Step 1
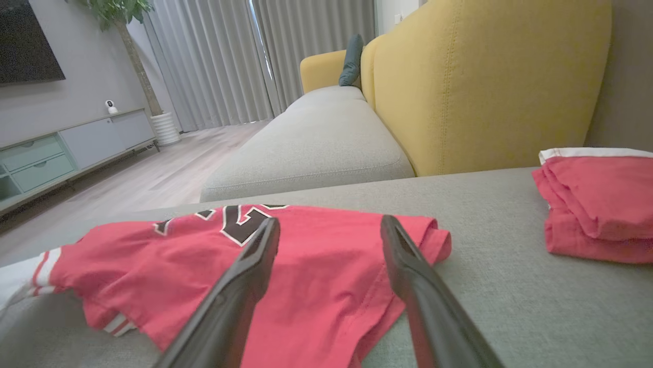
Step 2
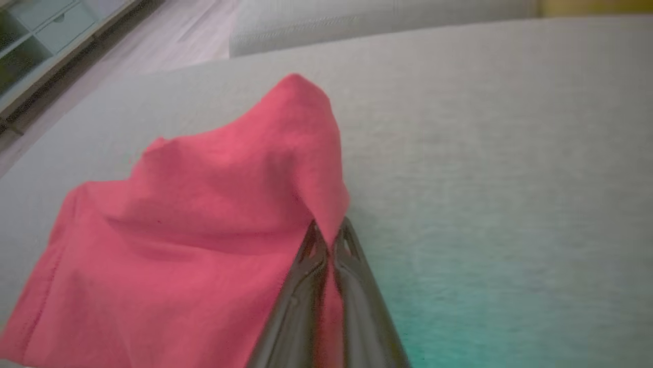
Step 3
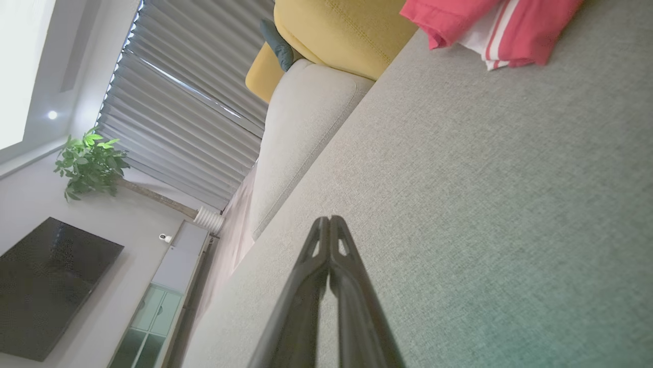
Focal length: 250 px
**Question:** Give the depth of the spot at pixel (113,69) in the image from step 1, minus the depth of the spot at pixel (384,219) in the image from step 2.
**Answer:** 258.7 cm

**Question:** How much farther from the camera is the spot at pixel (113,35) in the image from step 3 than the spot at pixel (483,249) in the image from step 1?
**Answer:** 268.1 cm

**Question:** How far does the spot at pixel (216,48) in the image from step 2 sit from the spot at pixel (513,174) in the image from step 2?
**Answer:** 151.8 cm

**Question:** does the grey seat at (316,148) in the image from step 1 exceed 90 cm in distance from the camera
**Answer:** Nope

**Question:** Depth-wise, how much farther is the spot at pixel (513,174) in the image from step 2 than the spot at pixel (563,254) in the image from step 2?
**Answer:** 2.2 cm

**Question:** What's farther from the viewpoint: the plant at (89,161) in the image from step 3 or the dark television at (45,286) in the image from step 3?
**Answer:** The plant

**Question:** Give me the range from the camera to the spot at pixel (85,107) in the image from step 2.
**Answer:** 35.8 cm

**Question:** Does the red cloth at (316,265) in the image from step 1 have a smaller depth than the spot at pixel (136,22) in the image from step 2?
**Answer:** Yep

